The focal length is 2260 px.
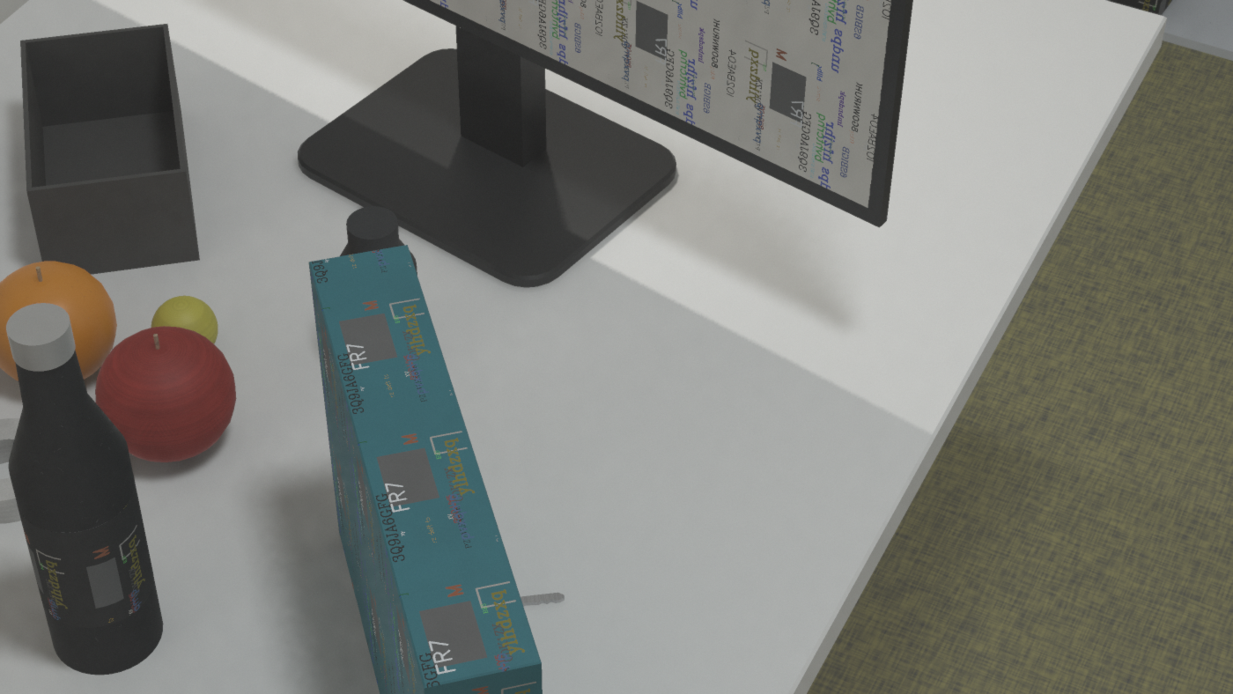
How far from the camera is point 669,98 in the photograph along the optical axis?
4.523ft

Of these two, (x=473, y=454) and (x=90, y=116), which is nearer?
(x=473, y=454)

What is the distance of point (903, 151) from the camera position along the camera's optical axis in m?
1.56

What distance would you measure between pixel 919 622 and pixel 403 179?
993 millimetres

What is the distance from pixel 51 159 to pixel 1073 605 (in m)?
1.23

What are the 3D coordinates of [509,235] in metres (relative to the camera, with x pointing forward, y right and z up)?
(1.474, -0.070, 0.073)

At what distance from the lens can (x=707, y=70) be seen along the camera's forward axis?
1.34m

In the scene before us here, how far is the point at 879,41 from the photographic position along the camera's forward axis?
1.25 metres

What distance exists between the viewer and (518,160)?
1.52 m

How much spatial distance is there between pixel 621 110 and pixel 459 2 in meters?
0.18

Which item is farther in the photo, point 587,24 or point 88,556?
point 587,24

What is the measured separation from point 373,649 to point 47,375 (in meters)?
0.23

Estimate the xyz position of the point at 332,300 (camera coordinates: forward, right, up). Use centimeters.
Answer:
(113.4, -14.2, 2.3)

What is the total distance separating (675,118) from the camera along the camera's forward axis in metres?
1.39

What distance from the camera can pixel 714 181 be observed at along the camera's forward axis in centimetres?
153.2

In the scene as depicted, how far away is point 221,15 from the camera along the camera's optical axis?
1666mm

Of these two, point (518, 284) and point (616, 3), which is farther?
point (518, 284)
